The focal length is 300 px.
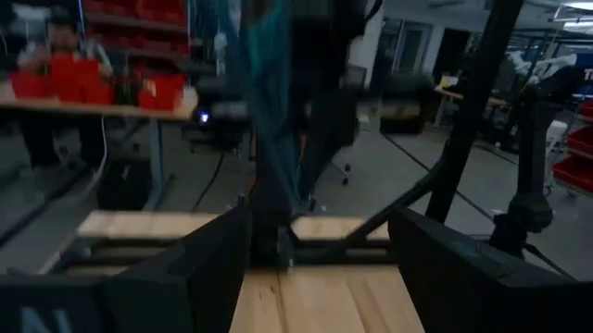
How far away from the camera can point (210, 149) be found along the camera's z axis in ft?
11.351

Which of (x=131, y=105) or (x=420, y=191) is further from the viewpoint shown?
(x=131, y=105)

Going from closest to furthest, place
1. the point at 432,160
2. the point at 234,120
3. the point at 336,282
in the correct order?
the point at 234,120, the point at 336,282, the point at 432,160

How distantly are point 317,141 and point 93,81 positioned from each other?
209.6 centimetres

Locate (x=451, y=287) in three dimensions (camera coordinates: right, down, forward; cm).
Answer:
(3.7, 2.9, 7.2)

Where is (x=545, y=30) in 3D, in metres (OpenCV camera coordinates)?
(4.008, -2.272, 4.831)

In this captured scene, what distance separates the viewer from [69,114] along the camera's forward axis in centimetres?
242.8

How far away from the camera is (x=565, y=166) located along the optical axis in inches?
124.61

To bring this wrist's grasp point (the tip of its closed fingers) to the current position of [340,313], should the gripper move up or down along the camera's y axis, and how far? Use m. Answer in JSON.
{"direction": "down", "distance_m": 0.240}

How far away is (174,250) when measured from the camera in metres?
0.069

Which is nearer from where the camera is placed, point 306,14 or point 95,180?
point 306,14

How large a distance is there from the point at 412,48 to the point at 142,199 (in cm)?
511.9

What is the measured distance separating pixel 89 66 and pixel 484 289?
7.338 ft

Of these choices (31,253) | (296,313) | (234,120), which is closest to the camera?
(234,120)

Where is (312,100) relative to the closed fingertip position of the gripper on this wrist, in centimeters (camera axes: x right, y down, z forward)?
(0.1, -7.3, 12.3)

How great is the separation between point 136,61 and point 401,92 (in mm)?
4230

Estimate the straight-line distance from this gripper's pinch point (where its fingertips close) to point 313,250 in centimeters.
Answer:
57.7

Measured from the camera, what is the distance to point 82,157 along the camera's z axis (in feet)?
8.384

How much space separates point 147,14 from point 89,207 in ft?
8.913

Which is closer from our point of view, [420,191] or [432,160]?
[420,191]

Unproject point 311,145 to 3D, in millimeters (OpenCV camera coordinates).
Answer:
(9, -16, 206)

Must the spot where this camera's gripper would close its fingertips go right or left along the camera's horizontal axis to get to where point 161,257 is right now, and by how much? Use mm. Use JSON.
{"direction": "left", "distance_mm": 40}

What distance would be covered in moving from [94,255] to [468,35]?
6.424 metres

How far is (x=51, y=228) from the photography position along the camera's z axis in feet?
6.450

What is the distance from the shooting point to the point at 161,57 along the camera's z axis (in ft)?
12.140

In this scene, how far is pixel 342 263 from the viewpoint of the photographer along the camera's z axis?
66.3cm

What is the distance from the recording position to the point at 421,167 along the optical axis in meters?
3.798
